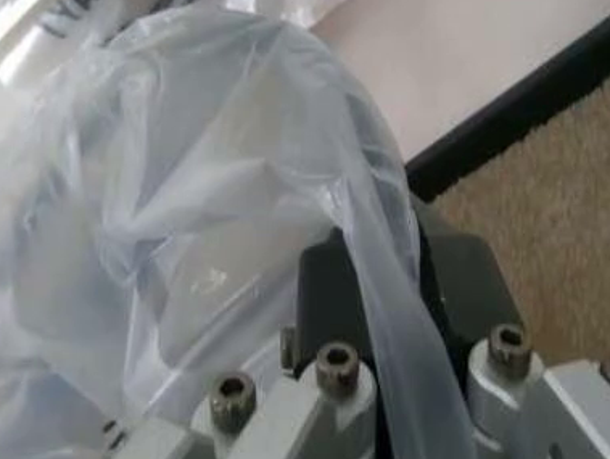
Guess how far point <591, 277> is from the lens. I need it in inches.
16.7 inches.
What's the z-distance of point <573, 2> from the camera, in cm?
42.1 centimeters.
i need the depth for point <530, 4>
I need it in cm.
41.8 centimeters.
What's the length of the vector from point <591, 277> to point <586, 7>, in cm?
16.9 centimeters.
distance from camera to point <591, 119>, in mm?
467 millimeters.
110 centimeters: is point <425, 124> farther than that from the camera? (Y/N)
N.
